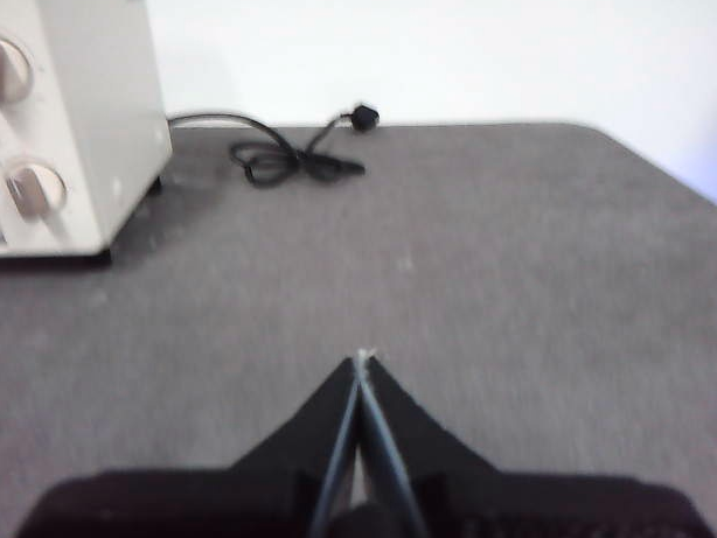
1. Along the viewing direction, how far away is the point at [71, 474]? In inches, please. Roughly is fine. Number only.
10
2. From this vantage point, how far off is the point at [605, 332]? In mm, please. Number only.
354
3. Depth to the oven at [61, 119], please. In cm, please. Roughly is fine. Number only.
32
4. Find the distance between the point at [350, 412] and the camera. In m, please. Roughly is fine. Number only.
0.10
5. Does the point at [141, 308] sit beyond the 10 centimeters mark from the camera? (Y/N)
Y.
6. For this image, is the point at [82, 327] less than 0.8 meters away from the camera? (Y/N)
Y.
